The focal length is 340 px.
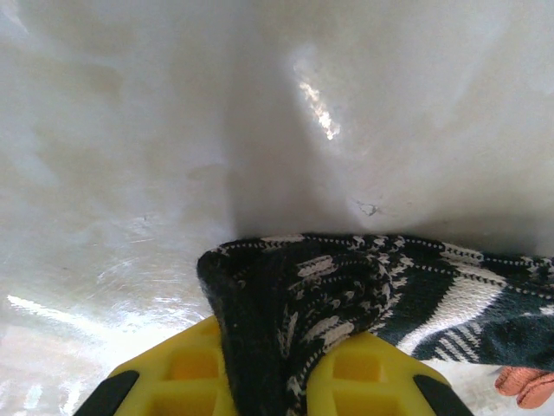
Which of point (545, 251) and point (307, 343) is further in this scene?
point (545, 251)

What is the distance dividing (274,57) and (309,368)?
57mm

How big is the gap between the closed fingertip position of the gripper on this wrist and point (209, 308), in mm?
23

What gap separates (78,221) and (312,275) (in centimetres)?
5.4

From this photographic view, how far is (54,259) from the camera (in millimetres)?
78

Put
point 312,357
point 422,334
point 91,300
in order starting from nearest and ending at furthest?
point 312,357
point 91,300
point 422,334

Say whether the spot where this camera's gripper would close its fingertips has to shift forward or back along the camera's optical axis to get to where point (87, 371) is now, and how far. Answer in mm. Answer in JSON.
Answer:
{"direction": "forward", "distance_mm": 26}

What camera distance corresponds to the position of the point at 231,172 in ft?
0.230

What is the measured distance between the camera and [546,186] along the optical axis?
95 mm

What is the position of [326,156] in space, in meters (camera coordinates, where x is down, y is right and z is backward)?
(-0.011, 0.012, -0.072)

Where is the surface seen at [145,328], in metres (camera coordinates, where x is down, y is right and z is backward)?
(0.037, -0.039, -0.107)

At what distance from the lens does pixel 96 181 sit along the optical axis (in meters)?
0.065

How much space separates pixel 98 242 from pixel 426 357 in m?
0.120

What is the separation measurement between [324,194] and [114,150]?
0.045 m

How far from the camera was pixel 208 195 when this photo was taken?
7.3 centimetres

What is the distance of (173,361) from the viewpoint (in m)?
0.070

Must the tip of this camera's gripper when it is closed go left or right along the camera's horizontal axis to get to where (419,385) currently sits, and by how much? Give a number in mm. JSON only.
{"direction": "right", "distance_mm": 25}

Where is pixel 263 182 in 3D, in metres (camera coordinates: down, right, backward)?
(-0.006, -0.002, -0.074)

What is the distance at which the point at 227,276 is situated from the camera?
79 millimetres

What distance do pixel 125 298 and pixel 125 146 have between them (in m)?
0.050

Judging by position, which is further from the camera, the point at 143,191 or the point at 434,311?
the point at 434,311

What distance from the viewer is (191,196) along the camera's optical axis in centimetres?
7.3

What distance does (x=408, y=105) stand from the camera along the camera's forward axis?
67 mm

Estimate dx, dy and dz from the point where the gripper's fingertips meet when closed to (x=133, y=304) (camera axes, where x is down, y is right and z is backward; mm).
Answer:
(-8, -40, -3)

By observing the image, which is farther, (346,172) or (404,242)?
(404,242)

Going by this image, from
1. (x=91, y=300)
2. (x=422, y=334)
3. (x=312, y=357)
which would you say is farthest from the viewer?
(x=422, y=334)

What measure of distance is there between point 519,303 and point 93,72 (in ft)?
0.390
